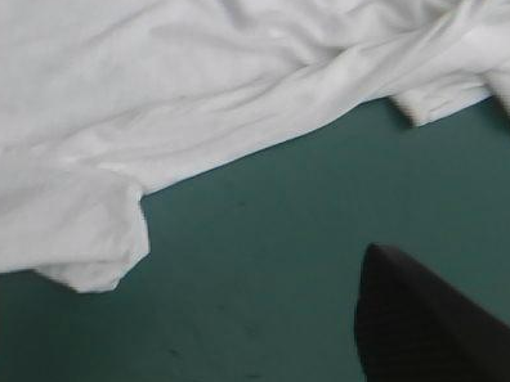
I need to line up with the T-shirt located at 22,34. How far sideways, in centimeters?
left by 8.5 centimeters
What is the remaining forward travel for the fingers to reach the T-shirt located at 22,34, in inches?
about 9.6 inches
